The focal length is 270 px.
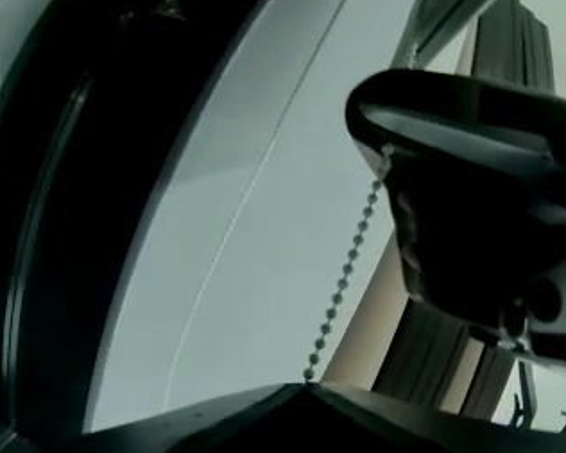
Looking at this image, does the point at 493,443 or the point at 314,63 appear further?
the point at 314,63

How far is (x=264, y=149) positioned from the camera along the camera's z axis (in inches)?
10.57

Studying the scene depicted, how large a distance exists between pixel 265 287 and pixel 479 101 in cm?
24.7

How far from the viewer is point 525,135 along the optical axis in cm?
7.5

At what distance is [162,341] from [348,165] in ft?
0.92

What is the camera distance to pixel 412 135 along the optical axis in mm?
98

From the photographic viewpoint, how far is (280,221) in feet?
0.91

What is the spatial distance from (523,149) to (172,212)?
269 mm

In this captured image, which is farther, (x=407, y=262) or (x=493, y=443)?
(x=407, y=262)

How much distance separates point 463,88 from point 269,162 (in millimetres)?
203

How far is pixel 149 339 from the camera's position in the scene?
0.881 feet

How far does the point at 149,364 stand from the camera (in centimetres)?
27.2

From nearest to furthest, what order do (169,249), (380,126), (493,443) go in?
(493,443) → (380,126) → (169,249)

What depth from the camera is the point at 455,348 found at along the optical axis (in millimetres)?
457

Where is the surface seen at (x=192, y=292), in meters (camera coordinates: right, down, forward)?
(-0.095, 0.068, 0.271)

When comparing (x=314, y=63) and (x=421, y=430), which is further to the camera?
(x=314, y=63)

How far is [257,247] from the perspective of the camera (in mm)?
276

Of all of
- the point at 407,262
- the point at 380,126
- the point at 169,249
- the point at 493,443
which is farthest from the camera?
the point at 169,249

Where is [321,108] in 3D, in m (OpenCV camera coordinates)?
(0.039, -0.125, 0.272)

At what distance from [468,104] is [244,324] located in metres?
0.28

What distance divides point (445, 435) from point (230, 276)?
0.804 ft

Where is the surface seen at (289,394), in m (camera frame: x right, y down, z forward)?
(0.002, 0.063, 0.090)

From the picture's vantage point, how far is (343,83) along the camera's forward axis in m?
0.27
